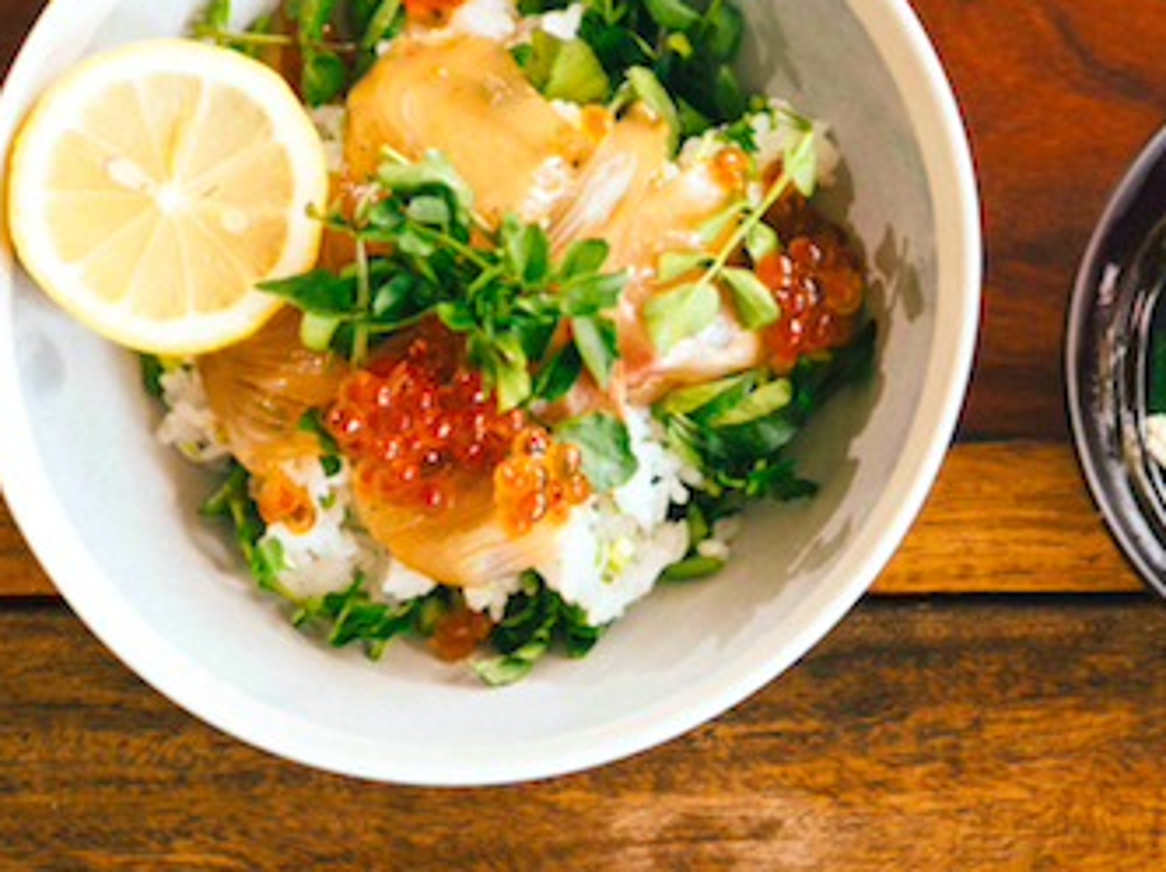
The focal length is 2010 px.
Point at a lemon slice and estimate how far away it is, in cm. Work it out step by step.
Location: (166, 194)
Opposite edges: (12, 222), (323, 166)
Size in pixels = √((323 - 12)² + (222 - 166)²) = 316 px
Real size ≈ 4.9 cm
Distance from the camera = focal length · real size / size in pixels = 2010 · 4.9 / 316 = 31.2 cm
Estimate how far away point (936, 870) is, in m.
0.385
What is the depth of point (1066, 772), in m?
0.386
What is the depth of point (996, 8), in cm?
38.0
